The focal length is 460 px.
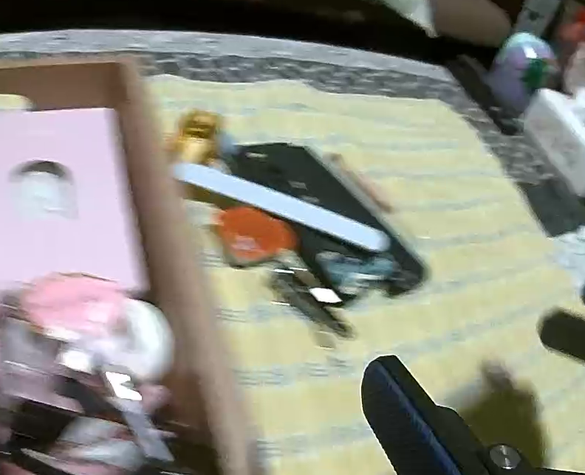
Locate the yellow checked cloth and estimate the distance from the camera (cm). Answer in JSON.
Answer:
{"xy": [433, 209], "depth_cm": 45.5}

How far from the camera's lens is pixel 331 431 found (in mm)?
270

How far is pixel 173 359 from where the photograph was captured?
0.219 meters

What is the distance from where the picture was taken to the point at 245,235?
0.324m

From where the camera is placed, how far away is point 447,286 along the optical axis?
0.391 meters

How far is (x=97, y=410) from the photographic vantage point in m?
0.171

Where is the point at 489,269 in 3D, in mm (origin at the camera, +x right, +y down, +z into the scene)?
(200, 32, 427)

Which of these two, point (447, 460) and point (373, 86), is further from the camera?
point (373, 86)

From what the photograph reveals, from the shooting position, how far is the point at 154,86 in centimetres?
43.0

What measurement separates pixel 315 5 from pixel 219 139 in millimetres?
806

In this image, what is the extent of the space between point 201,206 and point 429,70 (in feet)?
1.770

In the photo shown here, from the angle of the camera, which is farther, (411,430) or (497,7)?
(497,7)

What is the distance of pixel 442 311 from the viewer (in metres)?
0.371

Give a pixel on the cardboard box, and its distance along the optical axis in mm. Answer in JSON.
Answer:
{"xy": [170, 224], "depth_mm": 222}

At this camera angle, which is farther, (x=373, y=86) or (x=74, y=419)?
(x=373, y=86)

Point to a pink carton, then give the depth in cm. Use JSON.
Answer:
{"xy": [49, 209], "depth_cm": 25.5}

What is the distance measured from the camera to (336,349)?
0.311 m

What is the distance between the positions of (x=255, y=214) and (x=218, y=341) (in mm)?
162

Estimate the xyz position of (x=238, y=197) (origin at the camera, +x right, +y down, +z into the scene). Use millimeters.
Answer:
(-40, -30, 334)

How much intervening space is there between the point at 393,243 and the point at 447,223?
0.325ft
